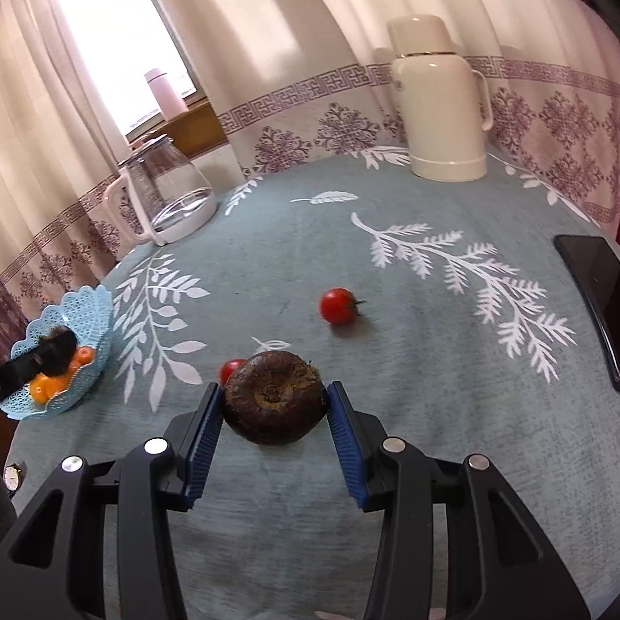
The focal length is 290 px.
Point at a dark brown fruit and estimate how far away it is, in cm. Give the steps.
Location: (273, 397)
Endpoints: (235, 432), (311, 367)
Size in pixels = sqrt((311 - 235)**2 + (432 - 367)**2) = 100 px
Actual size ~ 3.9 cm
Distance from the camera = focal length * actual size / size in pixels = 290 * 3.9 / 100 = 11.3 cm
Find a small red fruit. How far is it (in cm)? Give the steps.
Location: (337, 302)
Endpoints: (320, 297), (355, 315)
Size in pixels = sqrt((355 - 320)**2 + (315 - 297)**2) = 39 px
Actual size ~ 2.9 cm
Distance from the camera = focal length * actual size / size in pixels = 290 * 2.9 / 39 = 21.6 cm
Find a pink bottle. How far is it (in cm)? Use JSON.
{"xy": [172, 106], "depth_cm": 56.1}
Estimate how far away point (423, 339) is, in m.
0.181
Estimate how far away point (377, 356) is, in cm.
18.8
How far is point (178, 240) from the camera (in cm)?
50.8
